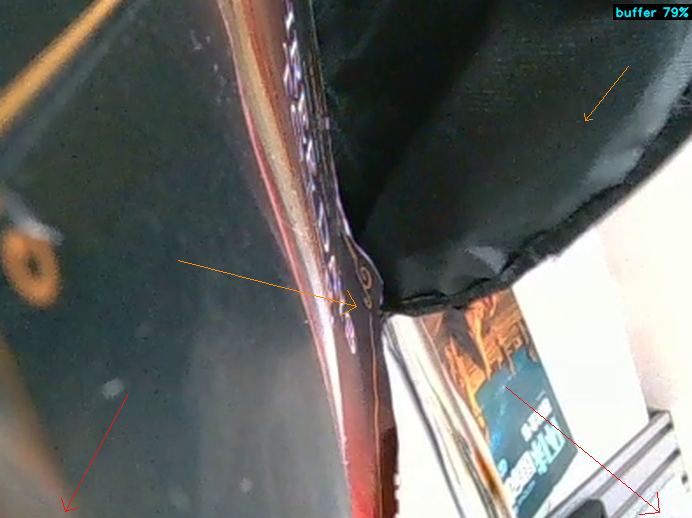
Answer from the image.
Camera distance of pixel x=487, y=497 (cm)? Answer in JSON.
{"result_cm": 47.0}
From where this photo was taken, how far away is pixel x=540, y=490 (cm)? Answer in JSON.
{"result_cm": 52.5}
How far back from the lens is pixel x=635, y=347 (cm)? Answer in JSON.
{"result_cm": 77.1}
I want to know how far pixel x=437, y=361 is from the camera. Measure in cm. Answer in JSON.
{"result_cm": 45.7}
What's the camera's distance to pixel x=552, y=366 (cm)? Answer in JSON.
{"result_cm": 59.3}
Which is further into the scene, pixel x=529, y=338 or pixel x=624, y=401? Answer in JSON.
{"result": "pixel x=624, y=401"}
